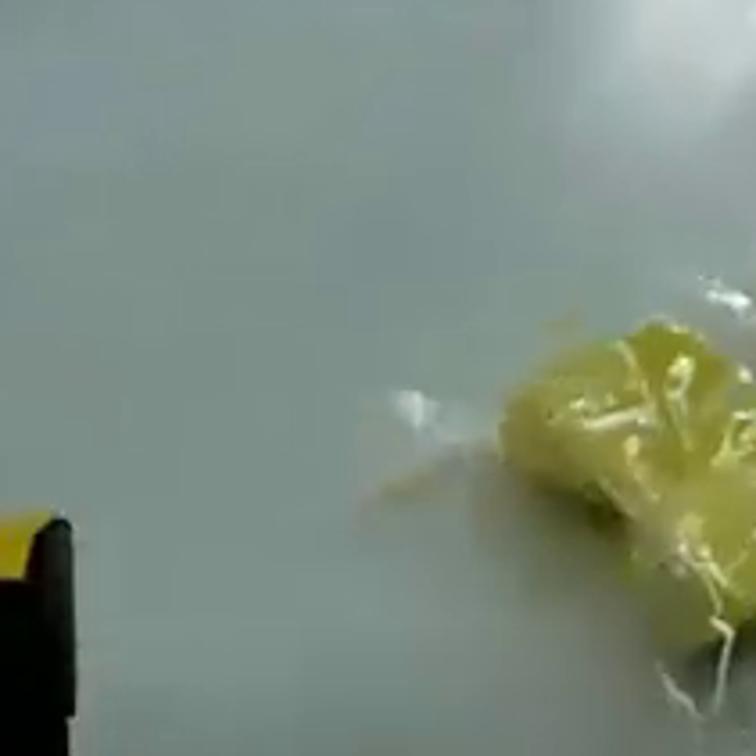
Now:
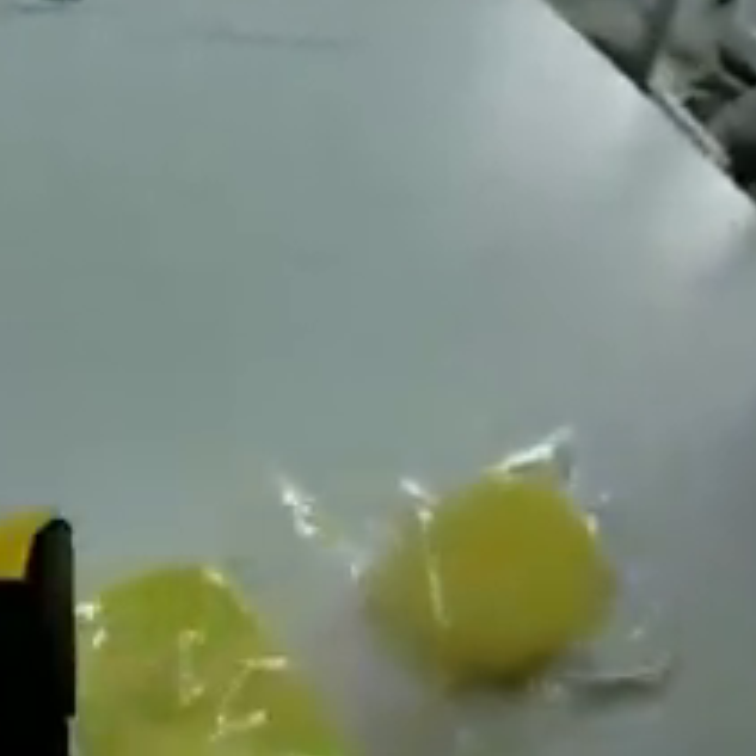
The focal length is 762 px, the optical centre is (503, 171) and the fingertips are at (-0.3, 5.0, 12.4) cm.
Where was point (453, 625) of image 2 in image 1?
out of view
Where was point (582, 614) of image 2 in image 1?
out of view
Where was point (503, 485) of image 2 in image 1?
out of view
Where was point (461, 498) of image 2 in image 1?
out of view
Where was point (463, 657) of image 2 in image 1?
out of view
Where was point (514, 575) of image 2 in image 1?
out of view
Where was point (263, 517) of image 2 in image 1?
[683, 297]
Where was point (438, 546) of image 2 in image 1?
out of view
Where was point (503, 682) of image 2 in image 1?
out of view
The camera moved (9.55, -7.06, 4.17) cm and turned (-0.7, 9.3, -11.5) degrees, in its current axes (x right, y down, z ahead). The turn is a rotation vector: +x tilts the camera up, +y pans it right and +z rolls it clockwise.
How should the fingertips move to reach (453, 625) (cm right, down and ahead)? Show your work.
Match in image 1: out of view, so can't triangulate
Depth by eye ≈ 23.3 cm
Right of the camera ≈ -1.8 cm
Down from the camera ≈ 15.9 cm
From the fingertips = (right, down, depth) - fingertips = (-1.8, 15.9, 23.3) - (-0.3, 5.0, 12.4) = (-1.5, 10.9, 10.9) cm
Between the fingers? no
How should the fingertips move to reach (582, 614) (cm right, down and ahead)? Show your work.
Match in image 1: out of view, so can't triangulate
Depth by eye ≈ 25.1 cm
Right of the camera ≈ 3.0 cm
Down from the camera ≈ 16.7 cm
From the fingertips = (right, down, depth) - fingertips = (3.0, 16.7, 25.1) - (-0.3, 5.0, 12.4) = (3.3, 11.7, 12.7) cm
Between the fingers? no
